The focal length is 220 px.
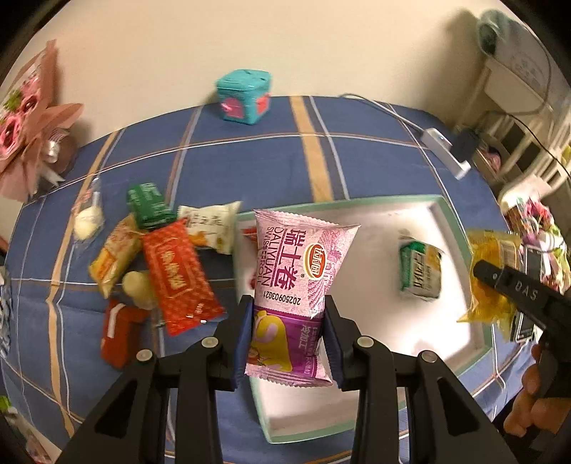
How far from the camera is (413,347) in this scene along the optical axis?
196mm

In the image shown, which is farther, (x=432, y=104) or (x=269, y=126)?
(x=432, y=104)

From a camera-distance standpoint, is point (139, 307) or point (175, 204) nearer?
point (139, 307)

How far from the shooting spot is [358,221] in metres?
0.26

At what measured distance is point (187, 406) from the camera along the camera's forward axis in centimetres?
4.6

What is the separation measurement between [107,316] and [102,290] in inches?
1.27

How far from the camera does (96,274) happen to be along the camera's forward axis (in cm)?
18.9

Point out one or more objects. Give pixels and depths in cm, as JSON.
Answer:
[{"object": "white packet", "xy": [211, 228], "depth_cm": 22.9}, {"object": "red packet", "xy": [178, 278], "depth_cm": 19.4}, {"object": "yellow packet", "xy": [114, 260], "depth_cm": 19.8}, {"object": "pink Swiss-roll packet", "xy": [296, 278], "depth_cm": 10.6}, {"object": "teal cube", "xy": [244, 96], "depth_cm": 28.5}, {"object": "green box", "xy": [148, 205], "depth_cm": 23.0}]

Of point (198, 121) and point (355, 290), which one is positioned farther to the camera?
point (198, 121)

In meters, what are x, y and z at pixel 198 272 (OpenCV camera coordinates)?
(-0.083, 0.026, 0.201)

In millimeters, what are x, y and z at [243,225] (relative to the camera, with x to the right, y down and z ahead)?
(-45, -22, 236)

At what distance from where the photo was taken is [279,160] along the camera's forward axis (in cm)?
30.0

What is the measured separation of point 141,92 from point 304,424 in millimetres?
619

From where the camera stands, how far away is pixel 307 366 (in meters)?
0.10

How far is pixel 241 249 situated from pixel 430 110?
620mm

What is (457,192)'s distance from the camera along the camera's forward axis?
300 mm

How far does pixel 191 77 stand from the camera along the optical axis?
0.32m

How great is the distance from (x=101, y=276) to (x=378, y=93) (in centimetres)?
62.7
